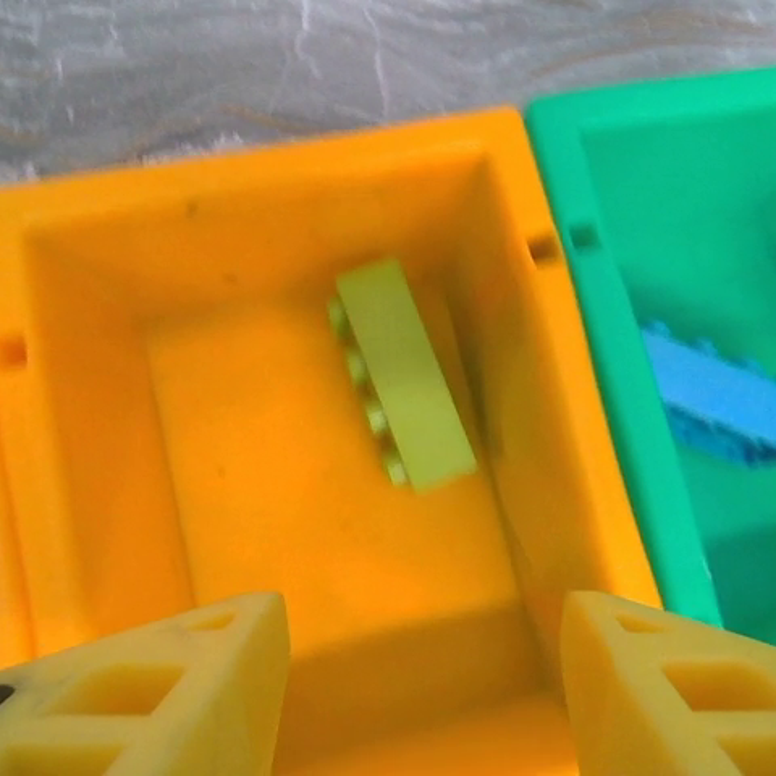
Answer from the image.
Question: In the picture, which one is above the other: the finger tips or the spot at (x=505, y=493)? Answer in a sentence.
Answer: The spot at (x=505, y=493) appears above the finger tips in the picture.

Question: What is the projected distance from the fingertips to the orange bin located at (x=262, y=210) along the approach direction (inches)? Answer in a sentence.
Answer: The approach-axis offset between the TCP and the orange bin located at (x=262, y=210) is 3.0 inches.

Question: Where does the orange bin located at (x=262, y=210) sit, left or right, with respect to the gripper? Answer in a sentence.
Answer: To grasp the orange bin located at (x=262, y=210), the jaws have to slide left.

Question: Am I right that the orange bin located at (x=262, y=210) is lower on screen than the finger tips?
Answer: No.

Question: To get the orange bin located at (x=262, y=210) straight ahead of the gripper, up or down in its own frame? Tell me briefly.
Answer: Move up.

